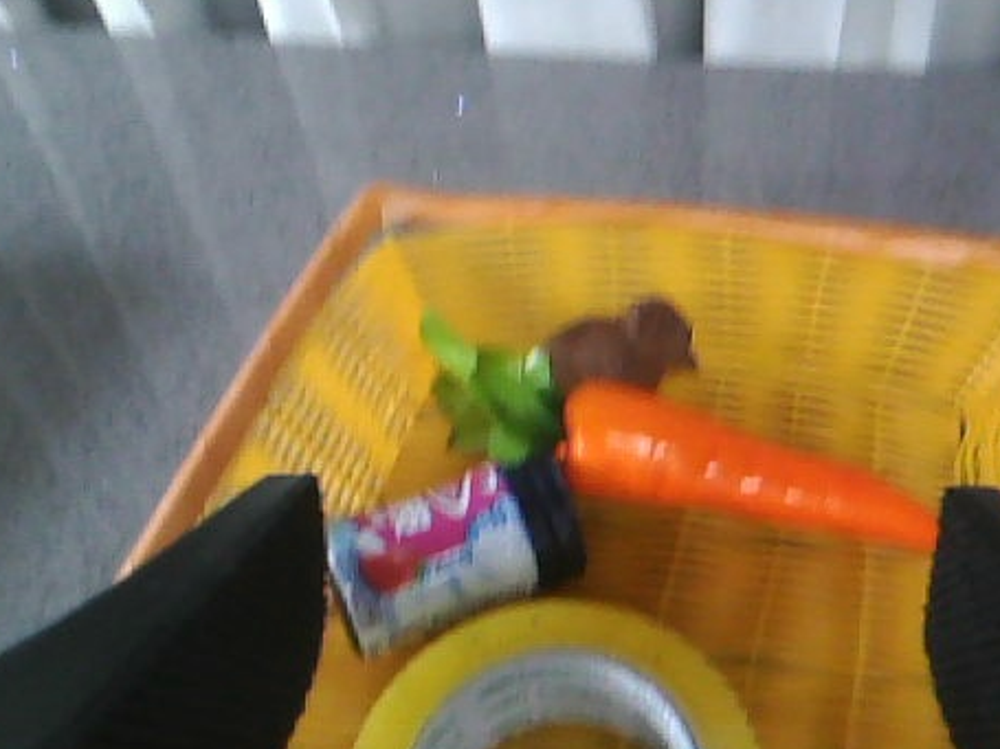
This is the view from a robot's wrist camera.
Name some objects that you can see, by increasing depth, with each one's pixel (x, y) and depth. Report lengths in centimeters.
1. orange toy carrot: [623, 442], 36.7 cm
2. brown plush toy: [651, 339], 40.9 cm

